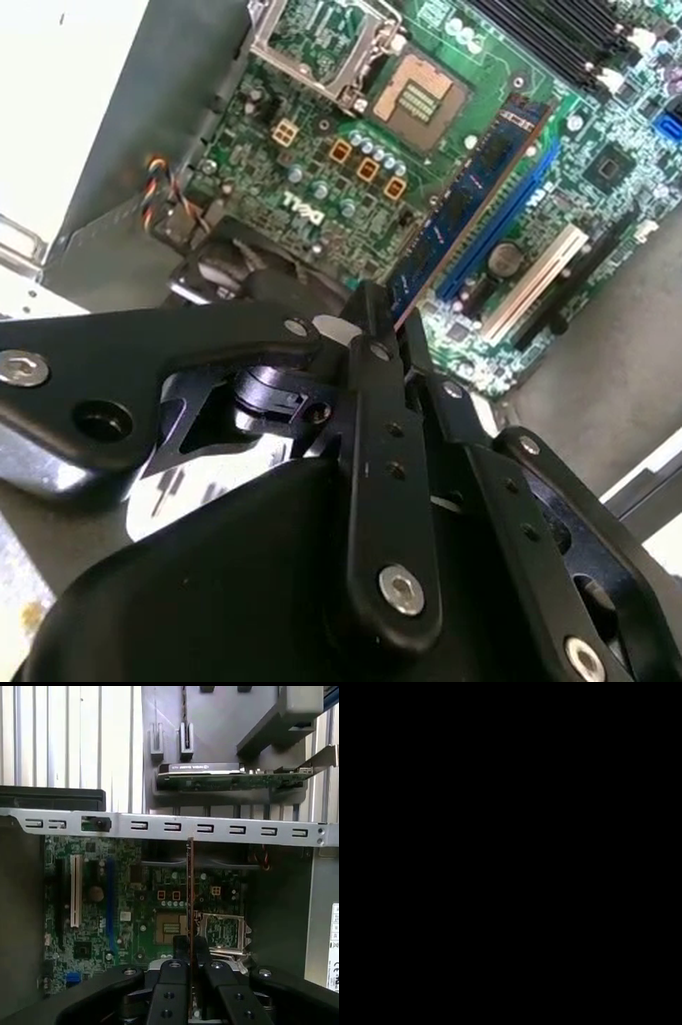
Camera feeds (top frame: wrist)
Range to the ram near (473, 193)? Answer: approx. 144 millimeters
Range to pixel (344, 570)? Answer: approx. 63 millimeters
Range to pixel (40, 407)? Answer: approx. 68 millimeters
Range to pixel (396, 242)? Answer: approx. 337 millimeters
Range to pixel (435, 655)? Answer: approx. 63 millimeters
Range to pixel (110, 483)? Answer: approx. 67 millimeters
